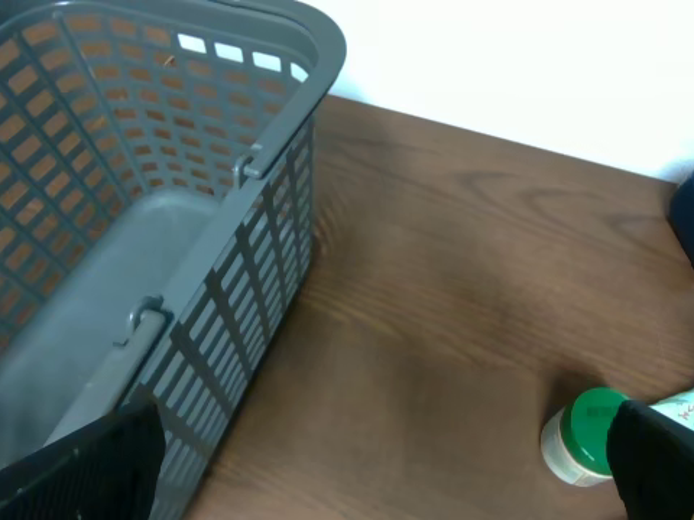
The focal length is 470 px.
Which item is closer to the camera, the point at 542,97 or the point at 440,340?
the point at 440,340

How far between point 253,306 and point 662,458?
319mm

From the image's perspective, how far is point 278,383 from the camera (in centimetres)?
47.8

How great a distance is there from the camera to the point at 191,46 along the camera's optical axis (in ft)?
1.334

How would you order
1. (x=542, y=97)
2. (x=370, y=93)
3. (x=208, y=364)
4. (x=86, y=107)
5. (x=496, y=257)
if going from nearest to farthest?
(x=208, y=364), (x=86, y=107), (x=496, y=257), (x=542, y=97), (x=370, y=93)

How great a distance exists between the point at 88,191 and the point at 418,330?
371 mm

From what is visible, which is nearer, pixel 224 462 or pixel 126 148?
pixel 224 462

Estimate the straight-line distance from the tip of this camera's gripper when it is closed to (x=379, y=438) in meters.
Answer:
0.377

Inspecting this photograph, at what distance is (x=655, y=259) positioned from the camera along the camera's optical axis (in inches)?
21.34

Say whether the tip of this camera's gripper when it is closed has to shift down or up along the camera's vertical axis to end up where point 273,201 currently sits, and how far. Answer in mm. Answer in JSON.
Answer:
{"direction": "up", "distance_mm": 74}

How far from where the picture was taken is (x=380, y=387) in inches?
18.58

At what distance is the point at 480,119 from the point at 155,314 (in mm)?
570

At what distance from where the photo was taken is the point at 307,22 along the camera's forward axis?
338 millimetres

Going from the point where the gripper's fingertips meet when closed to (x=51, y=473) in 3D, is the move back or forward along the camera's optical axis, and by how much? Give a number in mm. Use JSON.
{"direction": "back", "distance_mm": 24}

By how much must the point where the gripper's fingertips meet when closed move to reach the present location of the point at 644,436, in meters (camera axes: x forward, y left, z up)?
(-0.015, -0.047, 0.002)

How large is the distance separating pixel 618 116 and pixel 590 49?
0.327 feet

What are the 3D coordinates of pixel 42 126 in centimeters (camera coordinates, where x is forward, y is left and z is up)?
(43.2, 26.7, 11.8)

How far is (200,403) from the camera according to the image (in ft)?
1.076

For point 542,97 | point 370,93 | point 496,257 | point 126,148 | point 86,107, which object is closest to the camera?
point 86,107

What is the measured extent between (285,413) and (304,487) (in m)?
0.070

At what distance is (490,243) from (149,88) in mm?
402

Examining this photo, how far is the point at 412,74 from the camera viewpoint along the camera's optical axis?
25.30 inches

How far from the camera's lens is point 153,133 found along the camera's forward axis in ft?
1.634

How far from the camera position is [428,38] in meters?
0.592

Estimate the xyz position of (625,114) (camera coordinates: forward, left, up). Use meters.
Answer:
(0.566, -0.353, 0.184)

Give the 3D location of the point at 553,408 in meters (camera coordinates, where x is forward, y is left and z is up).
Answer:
(0.453, -0.206, -0.148)

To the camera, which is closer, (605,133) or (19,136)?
(19,136)
